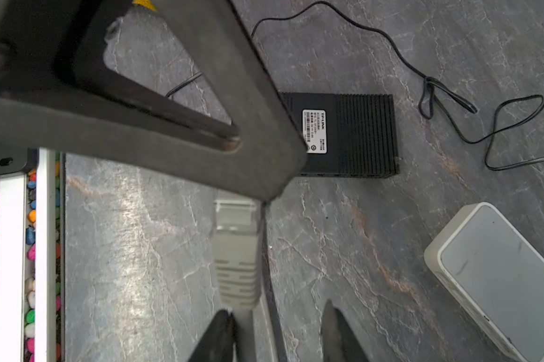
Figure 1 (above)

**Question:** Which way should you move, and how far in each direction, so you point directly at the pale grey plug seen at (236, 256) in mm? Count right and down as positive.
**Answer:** -10, -26

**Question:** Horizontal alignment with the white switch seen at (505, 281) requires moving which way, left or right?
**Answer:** right

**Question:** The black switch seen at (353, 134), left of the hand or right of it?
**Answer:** right

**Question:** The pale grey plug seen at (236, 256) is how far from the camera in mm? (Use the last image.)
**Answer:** 82

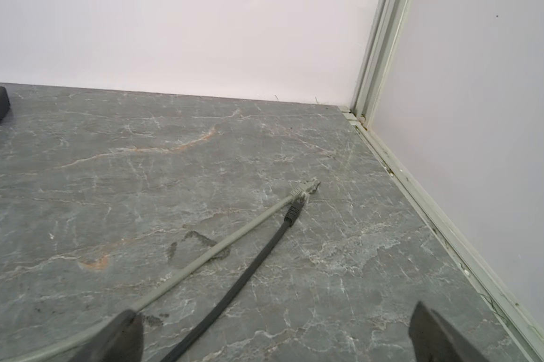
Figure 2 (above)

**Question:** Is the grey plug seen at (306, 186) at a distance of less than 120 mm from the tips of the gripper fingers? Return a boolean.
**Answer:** false

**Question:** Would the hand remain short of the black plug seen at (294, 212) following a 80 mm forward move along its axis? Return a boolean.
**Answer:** true

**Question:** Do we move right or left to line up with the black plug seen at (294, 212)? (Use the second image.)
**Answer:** right

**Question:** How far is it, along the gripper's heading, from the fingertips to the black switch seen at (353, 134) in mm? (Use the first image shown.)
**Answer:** 182

